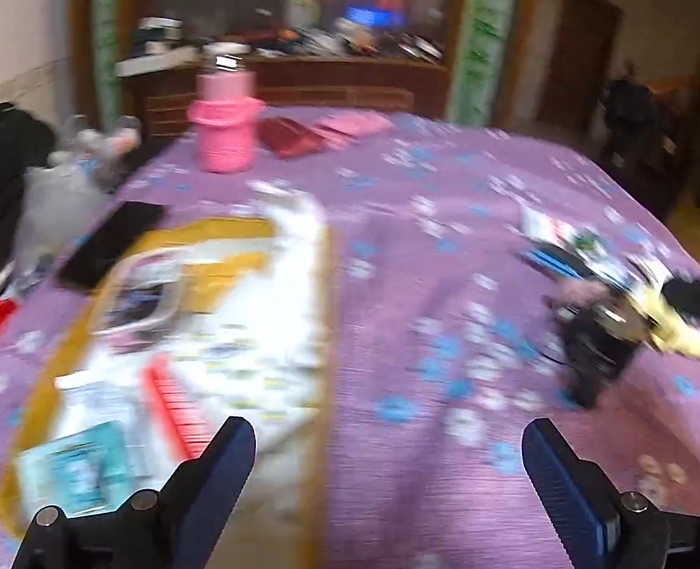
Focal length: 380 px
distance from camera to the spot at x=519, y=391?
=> 25.6 centimeters.
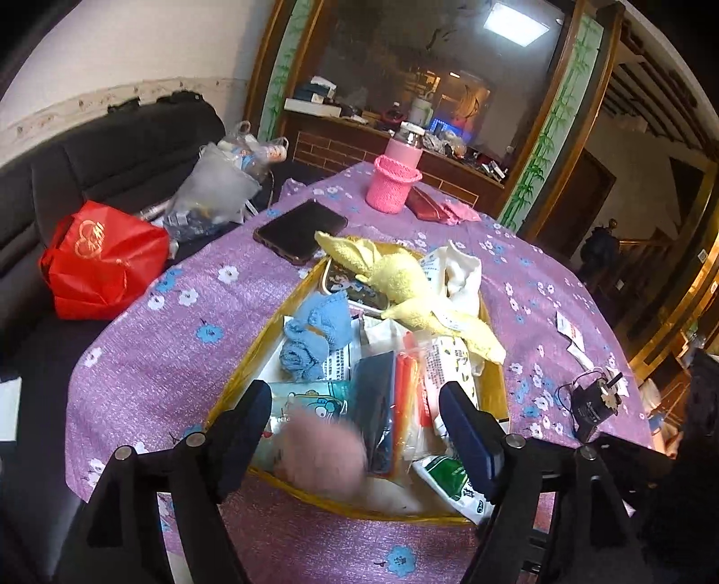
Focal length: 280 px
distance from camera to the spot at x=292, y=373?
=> 16.3 centimeters.
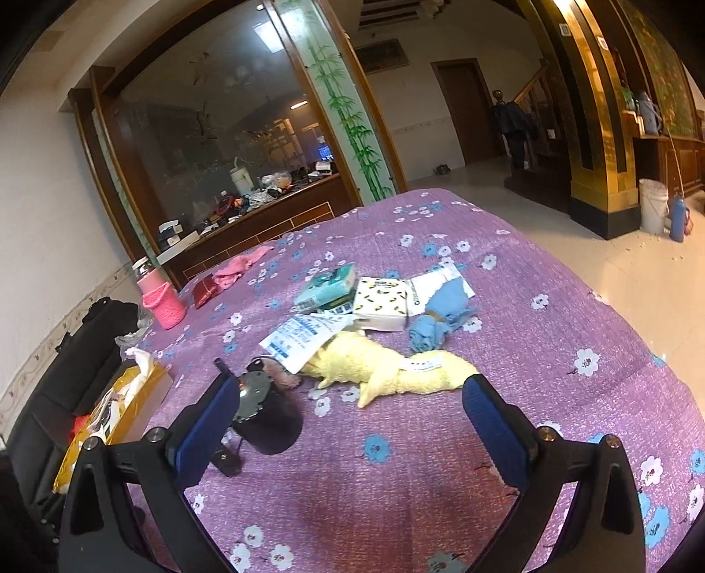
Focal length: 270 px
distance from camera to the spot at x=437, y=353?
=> 20.7 centimeters.
